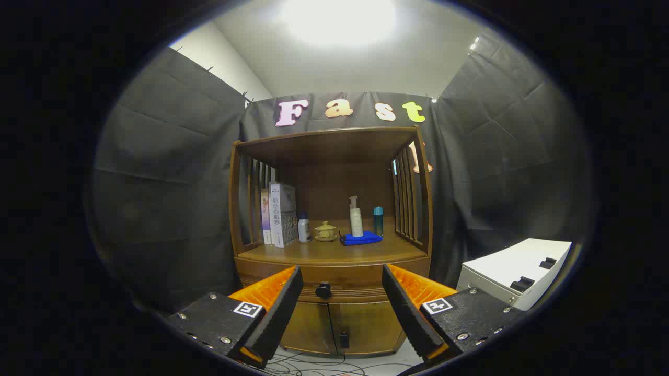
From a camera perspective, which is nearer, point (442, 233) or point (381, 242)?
point (381, 242)

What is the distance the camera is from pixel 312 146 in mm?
534

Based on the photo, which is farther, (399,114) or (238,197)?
(399,114)

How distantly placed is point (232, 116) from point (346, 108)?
100.1 centimetres

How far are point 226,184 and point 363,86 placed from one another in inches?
101.72

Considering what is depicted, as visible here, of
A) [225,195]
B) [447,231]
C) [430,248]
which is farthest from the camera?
[447,231]

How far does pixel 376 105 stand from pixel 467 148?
0.90 meters

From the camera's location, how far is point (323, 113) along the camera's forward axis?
1.32 m

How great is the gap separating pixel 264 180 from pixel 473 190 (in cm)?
124.2

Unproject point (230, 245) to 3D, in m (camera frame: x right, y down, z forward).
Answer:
(-0.710, 0.378, 0.916)

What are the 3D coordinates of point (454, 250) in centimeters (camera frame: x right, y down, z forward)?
(87.7, 48.3, 101.9)

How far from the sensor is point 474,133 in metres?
0.81

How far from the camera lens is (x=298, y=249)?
536mm

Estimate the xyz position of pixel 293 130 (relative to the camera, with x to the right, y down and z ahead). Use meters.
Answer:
(-0.367, -0.601, 1.274)

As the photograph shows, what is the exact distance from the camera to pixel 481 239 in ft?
2.60

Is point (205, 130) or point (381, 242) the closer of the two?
point (381, 242)

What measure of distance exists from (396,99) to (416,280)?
1745 mm

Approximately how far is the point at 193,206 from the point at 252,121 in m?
0.96

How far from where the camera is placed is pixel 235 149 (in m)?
0.46

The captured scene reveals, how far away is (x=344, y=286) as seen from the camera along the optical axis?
0.39m

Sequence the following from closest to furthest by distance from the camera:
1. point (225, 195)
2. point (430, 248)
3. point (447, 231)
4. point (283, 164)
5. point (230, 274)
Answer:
point (430, 248)
point (283, 164)
point (230, 274)
point (225, 195)
point (447, 231)

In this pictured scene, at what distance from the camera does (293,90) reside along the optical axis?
2.39m

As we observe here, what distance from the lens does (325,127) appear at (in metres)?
1.30
